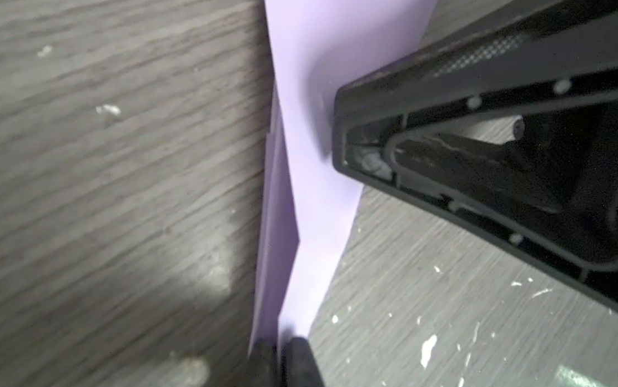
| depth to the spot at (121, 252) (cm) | 7.8 |
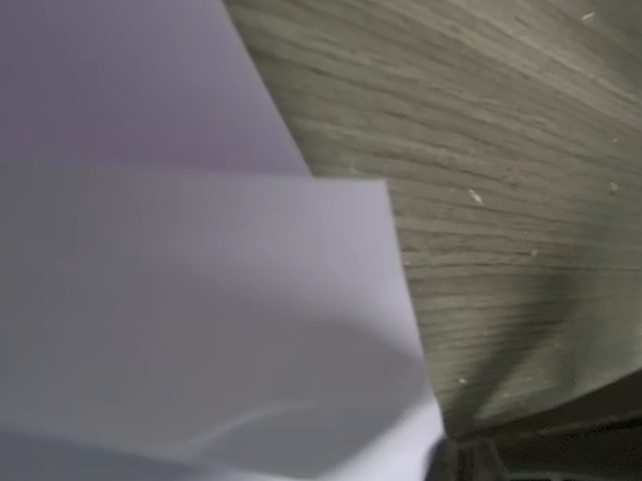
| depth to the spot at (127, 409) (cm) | 9.0 |
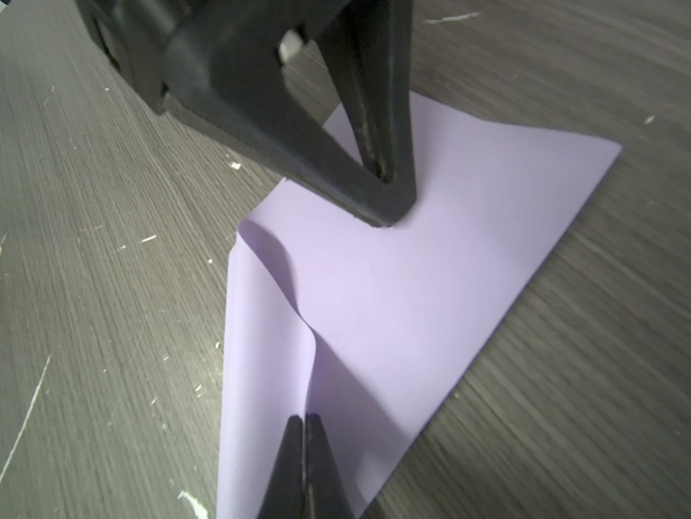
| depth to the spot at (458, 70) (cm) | 12.8 |
